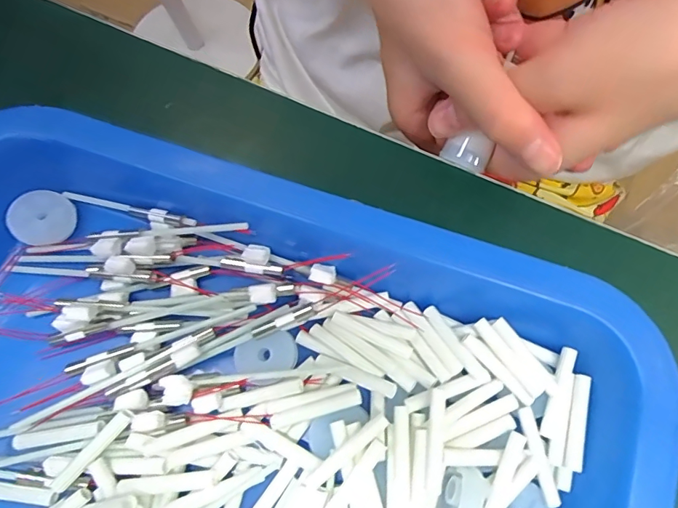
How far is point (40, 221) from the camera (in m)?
0.178
